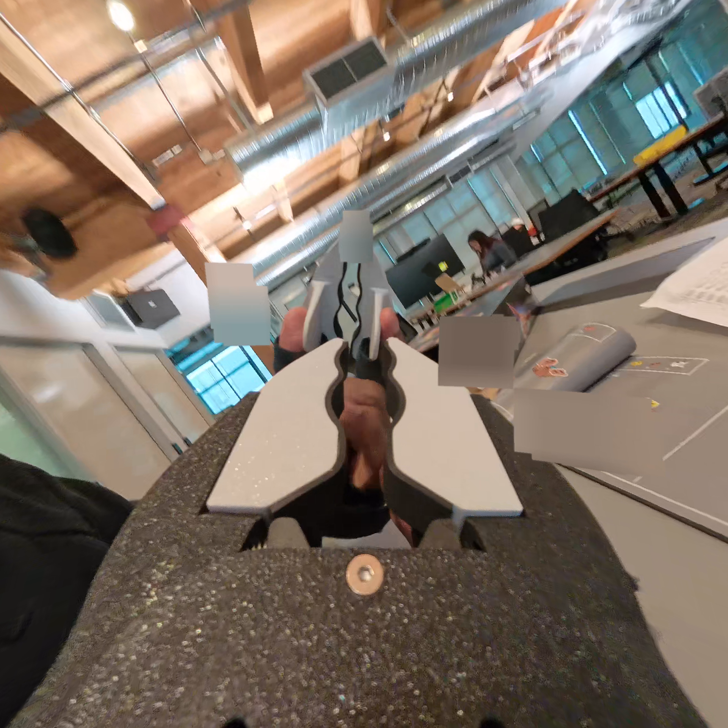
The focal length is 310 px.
Which object has the greater depth, the grey table @ (630, 512) or the white sheet @ (701, 291)? Answer in JSON.
Answer: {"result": "white sheet"}
Pick the nearer of the point at (178, 489) and the rolled grey booklet @ (582, 354). Answer in JSON.
Answer: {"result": "point at (178, 489)"}
How far is the rolled grey booklet @ (582, 354) to the point at (173, 264) in cm? Answer in JSON.
Answer: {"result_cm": 494.4}
Checking: how far is the point at (264, 482) from my camera right now in cm? Answer in JSON.
Answer: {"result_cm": 6.8}
